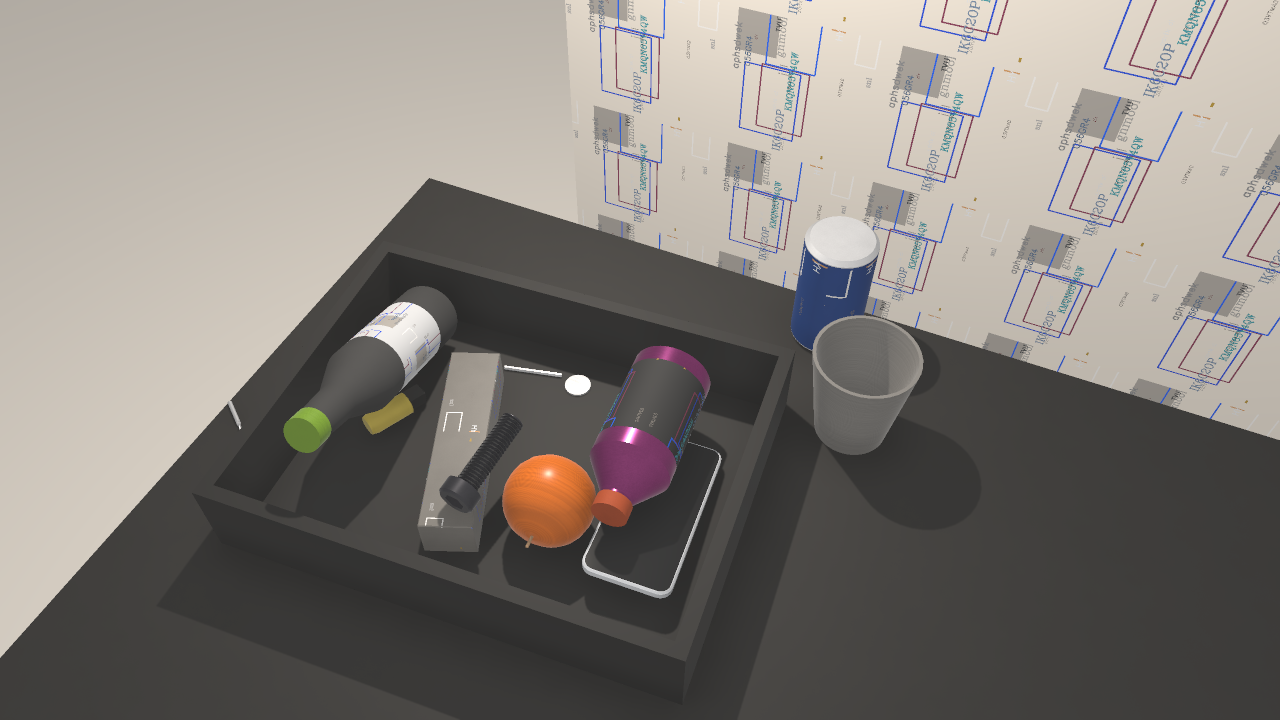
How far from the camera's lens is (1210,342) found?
4.326ft

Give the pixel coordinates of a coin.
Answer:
(577,385)

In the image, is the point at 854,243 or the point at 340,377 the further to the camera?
the point at 854,243

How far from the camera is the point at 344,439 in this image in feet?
3.02

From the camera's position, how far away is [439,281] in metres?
0.98

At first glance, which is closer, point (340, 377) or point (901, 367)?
point (340, 377)

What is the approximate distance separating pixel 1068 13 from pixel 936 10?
0.453 feet

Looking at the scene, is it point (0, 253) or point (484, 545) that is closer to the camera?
point (484, 545)

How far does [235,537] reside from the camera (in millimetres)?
837

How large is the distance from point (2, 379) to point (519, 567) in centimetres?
136.3

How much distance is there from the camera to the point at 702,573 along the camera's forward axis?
75.5cm

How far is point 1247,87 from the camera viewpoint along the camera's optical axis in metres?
1.08

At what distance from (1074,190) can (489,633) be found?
88.1cm

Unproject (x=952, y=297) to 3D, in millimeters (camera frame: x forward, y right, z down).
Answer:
(1443, 433, -87)

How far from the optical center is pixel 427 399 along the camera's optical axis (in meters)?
0.95

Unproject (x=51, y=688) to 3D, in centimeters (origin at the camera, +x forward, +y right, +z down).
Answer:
(77.7, -43.9, 24.5)

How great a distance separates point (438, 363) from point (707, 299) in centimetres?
27.1

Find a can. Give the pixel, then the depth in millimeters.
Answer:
[833,275], 908 millimeters

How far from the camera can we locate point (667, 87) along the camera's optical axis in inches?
54.74
